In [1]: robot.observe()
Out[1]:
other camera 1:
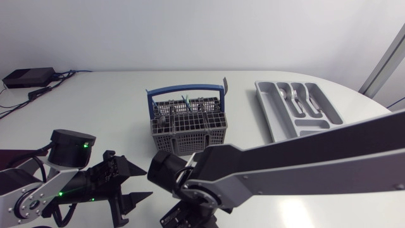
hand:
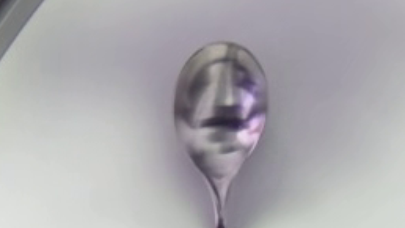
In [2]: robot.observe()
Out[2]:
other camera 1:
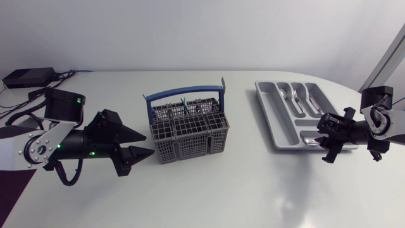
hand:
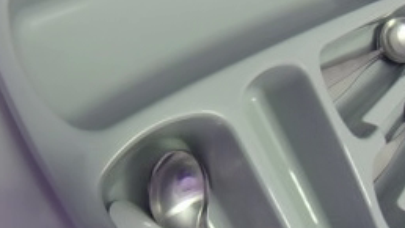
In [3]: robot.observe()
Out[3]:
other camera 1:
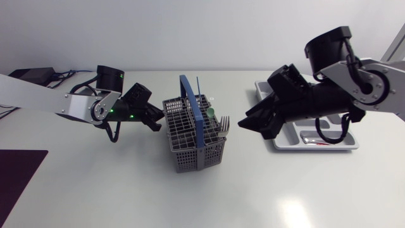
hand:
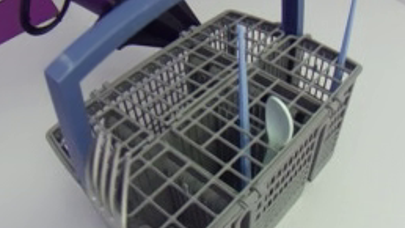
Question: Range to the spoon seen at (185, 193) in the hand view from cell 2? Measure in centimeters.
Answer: The z-distance from the camera to the spoon seen at (185, 193) in the hand view from cell 2 is 13.8 cm.

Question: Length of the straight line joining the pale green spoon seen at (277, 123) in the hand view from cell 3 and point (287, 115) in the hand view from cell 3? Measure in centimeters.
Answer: The Euclidean distance from the pale green spoon seen at (277, 123) in the hand view from cell 3 to point (287, 115) in the hand view from cell 3 measures 1.2 cm.

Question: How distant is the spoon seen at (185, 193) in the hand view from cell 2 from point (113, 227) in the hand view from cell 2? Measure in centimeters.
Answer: Straight-line distance, point (113, 227) in the hand view from cell 2 to the spoon seen at (185, 193) in the hand view from cell 2: 3.4 cm.

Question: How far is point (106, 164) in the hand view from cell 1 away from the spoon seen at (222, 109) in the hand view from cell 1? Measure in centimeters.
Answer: The actual distance between point (106, 164) in the hand view from cell 1 and the spoon seen at (222, 109) in the hand view from cell 1 is close to 4.6 cm.

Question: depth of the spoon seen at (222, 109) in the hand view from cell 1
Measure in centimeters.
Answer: The spoon seen at (222, 109) in the hand view from cell 1 sits 9.9 cm from the camera.

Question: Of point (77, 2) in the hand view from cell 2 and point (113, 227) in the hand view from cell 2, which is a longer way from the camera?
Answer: Measured from the camera, the farther of point (77, 2) in the hand view from cell 2 and point (113, 227) in the hand view from cell 2 is point (77, 2) in the hand view from cell 2.

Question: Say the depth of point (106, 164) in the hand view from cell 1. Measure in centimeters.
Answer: The estimated depth of point (106, 164) in the hand view from cell 1 from the camera is 11.6 cm.

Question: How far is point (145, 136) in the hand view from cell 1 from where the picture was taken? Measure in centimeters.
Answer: In camera coordinates, point (145, 136) in the hand view from cell 1 has a depth of 11.7 cm.

